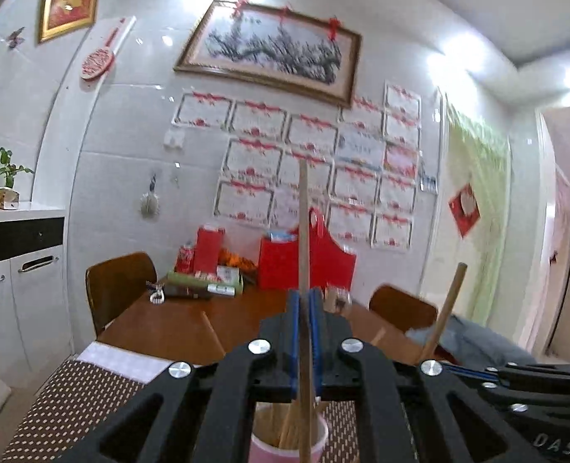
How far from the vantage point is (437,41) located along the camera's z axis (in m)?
1.438

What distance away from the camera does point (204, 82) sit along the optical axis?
1.171 metres

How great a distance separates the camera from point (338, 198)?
134.7 centimetres

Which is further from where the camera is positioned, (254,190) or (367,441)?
(254,190)

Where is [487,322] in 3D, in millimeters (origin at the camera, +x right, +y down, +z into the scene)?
(1915, 876, 1760)

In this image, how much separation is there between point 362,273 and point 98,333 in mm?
1299

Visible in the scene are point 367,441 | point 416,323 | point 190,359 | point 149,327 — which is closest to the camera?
point 367,441

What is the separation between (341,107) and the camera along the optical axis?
133.2cm

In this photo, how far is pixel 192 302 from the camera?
2.546 feet

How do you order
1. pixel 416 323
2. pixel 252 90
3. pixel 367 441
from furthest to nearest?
pixel 252 90 > pixel 416 323 > pixel 367 441

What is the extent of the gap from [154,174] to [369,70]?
142.8 cm

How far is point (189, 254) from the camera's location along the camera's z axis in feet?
3.389

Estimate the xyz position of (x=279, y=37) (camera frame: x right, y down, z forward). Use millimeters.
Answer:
(-54, -1170, 1223)

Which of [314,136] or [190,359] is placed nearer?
[190,359]

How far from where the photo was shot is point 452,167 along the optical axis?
1553 millimetres

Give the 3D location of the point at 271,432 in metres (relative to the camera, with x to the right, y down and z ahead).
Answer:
(-0.019, 0.213, 0.210)

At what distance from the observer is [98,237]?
3.617ft

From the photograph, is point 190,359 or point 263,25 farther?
point 263,25

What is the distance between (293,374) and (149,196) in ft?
4.263

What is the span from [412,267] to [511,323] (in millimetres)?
1355

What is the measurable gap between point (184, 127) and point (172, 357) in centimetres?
110.9

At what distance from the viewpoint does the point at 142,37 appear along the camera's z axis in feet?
3.443

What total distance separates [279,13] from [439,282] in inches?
84.91
